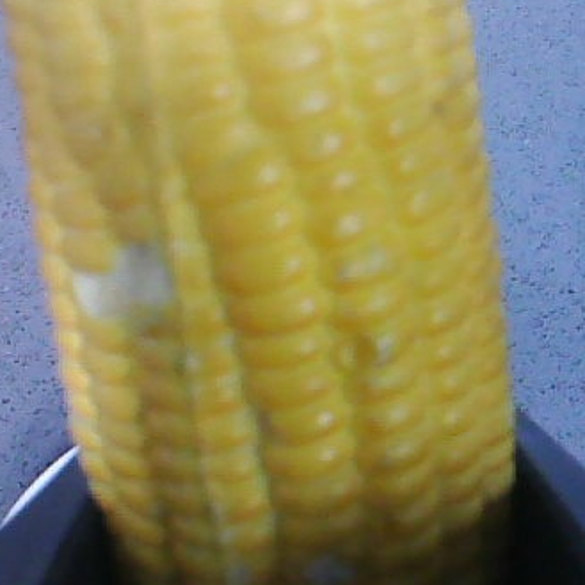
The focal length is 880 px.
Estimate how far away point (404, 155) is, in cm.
8.4
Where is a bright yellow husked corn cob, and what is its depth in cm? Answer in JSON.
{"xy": [240, 36], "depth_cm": 7.7}
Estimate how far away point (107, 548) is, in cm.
9.8
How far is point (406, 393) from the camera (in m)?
0.088
